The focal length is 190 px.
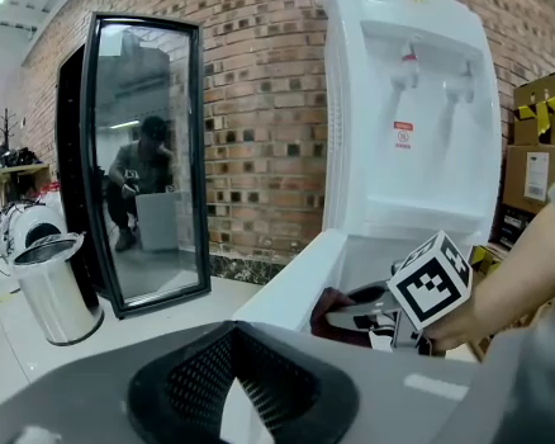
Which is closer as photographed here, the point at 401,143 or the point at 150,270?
the point at 401,143

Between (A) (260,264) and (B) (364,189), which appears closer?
(B) (364,189)

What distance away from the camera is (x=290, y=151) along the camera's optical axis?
26.80 inches

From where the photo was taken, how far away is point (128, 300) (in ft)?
1.644

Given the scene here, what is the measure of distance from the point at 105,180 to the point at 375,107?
66.1cm

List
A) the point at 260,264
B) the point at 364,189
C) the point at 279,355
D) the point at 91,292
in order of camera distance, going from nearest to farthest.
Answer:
the point at 279,355
the point at 364,189
the point at 91,292
the point at 260,264

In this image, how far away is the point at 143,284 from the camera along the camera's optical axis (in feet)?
1.800

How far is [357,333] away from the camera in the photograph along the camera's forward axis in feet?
0.818

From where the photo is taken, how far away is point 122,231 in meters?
0.467

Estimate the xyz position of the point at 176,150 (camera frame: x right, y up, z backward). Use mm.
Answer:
(-321, 242, -546)

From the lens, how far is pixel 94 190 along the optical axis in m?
0.371

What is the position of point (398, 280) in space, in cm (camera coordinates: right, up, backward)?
(13.3, -6.2, -19.5)

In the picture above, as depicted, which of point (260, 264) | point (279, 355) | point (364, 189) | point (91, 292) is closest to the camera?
point (279, 355)

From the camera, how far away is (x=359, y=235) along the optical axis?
1.009ft

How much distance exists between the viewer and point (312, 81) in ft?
1.964

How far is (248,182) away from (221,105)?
32.8cm

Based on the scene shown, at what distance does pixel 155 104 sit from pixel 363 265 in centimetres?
70.1

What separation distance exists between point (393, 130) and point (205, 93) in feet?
2.318

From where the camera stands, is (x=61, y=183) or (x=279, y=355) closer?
(x=279, y=355)

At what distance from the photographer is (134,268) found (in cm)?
51.6

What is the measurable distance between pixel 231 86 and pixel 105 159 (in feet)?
1.739

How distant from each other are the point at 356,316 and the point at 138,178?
2.088ft

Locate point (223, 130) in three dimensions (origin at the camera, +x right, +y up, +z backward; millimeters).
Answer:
(-200, 367, -691)
